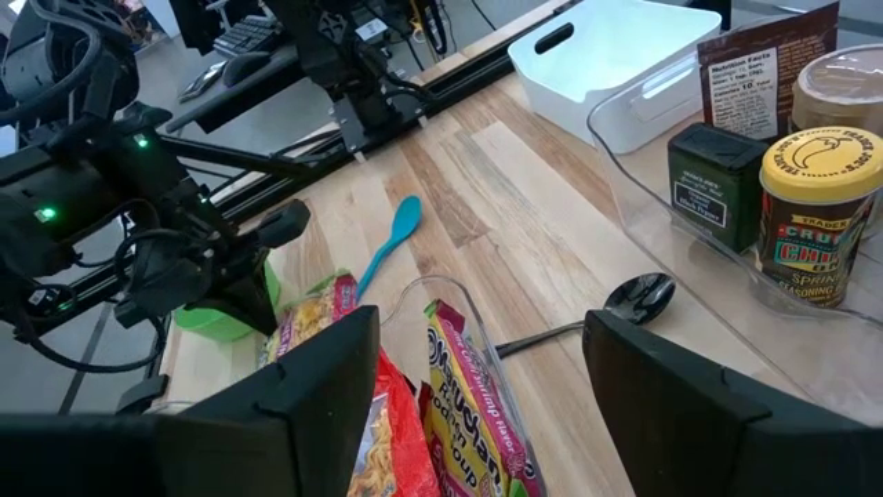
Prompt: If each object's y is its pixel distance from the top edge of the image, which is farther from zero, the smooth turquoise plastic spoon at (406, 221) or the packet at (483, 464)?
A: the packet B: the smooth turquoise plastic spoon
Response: A

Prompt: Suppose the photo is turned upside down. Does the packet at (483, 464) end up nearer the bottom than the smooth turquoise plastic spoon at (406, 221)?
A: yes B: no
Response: B

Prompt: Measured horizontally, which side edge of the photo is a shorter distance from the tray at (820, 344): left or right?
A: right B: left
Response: A

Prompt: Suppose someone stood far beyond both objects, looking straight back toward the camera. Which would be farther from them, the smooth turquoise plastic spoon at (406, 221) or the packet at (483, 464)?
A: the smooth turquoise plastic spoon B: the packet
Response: B

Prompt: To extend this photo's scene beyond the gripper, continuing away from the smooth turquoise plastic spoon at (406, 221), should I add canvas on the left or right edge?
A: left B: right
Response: B

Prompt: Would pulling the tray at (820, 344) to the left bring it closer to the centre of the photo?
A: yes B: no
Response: A

